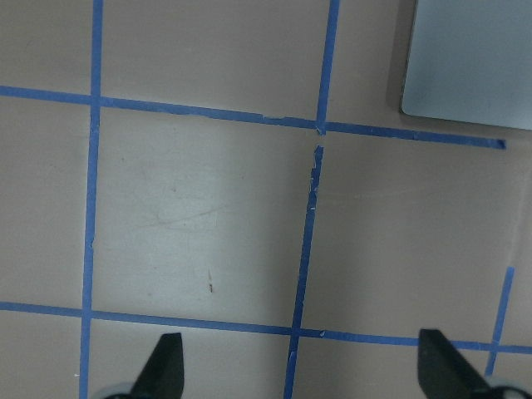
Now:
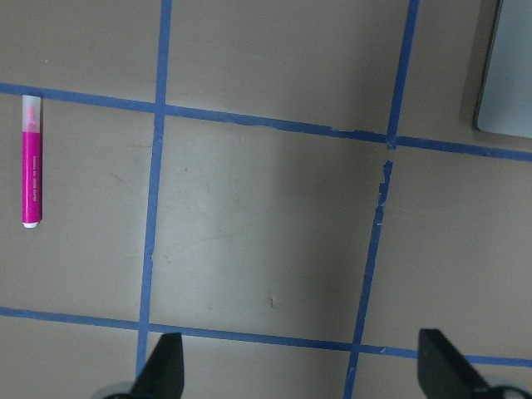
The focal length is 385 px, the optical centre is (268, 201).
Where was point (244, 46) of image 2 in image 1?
[174, 39]
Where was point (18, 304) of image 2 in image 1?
out of view
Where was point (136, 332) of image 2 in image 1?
[80, 319]
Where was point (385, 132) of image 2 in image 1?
[314, 118]
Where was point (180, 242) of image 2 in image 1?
[120, 229]
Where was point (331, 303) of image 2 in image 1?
[270, 288]
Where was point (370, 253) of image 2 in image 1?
[305, 237]
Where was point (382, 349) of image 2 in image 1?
[322, 333]
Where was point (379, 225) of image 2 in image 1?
[313, 210]
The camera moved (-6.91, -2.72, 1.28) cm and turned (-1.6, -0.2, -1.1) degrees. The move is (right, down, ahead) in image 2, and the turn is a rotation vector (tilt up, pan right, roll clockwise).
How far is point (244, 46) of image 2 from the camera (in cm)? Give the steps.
Match in image 1: (174, 39)
Lens distortion: small
Corrected for the turn = (174, 39) rotated by (1.6, 0.2, 1.1) degrees = (178, 25)
Parallax in x = 178 − 244 = -66 px
Pixels from centre = 178 − 268 = -90 px
Depth = (focal length × move right − pixels from centre × move ahead) ÷ parallax = (385 × (-6.91) − (-90) × 1.28) ÷ (-66) = (-2660.35 − (-115.2)) ÷ (-66) = -2545.15 ÷ (-66) = 38.6 cm
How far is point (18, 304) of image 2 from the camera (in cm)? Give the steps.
Match in image 1: out of view, so can't triangulate
Depth ≈ 42.5 cm
